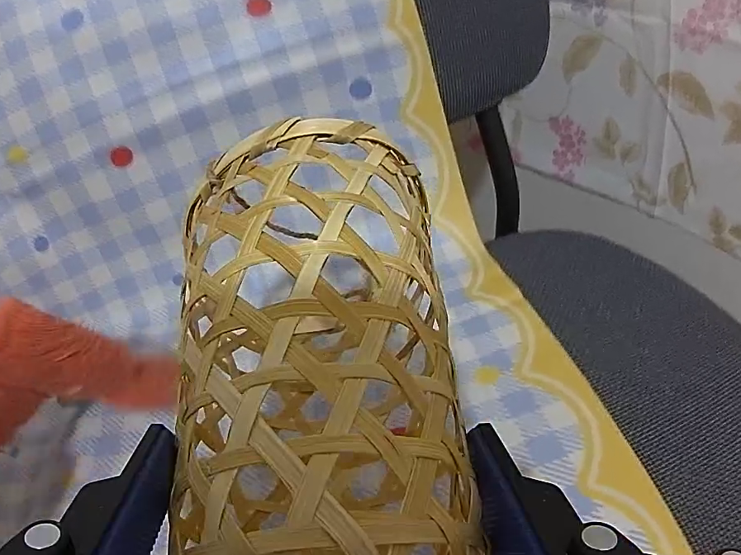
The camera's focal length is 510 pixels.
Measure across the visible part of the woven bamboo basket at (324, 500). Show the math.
Physical span ≈ 6.2 cm
Opposite edges: (180, 406), (451, 358)
Span in pixels = √((451 - 180)² + (406 - 358)²) = 275 px
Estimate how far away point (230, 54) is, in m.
0.286
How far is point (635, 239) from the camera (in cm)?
43.0
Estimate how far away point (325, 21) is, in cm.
28.4
